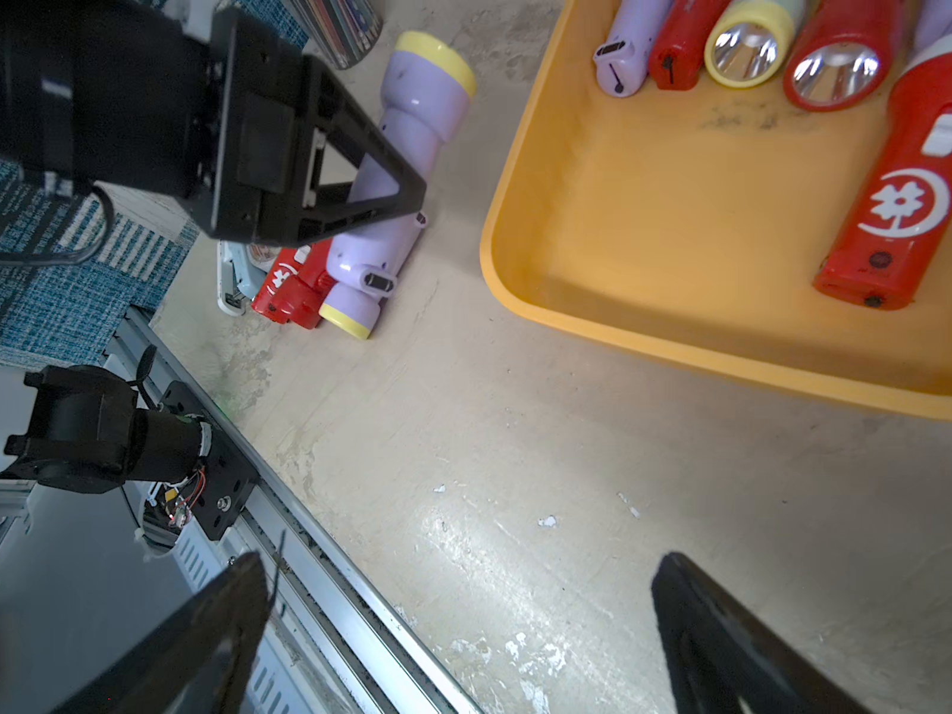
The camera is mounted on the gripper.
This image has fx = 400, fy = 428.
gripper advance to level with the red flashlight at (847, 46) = 202 mm
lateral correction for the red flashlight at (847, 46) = Right
